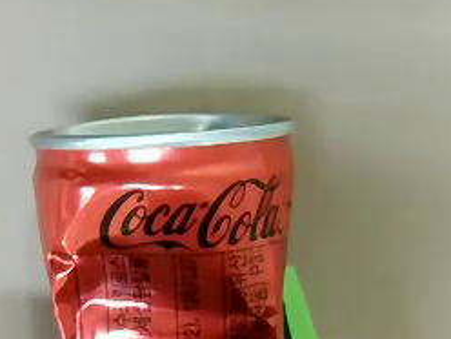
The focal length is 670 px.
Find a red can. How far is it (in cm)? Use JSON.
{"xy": [160, 208], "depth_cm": 10.4}
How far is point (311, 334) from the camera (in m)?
0.121
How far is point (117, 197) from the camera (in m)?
0.104
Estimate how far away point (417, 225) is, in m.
0.150
